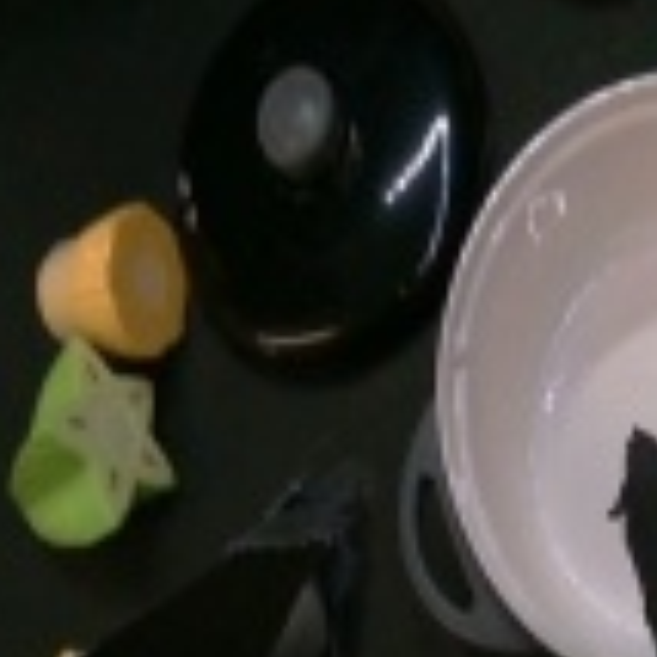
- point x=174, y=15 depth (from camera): 16.6 inches
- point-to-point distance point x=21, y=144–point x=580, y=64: 9.5 inches
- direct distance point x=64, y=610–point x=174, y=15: 7.4 inches
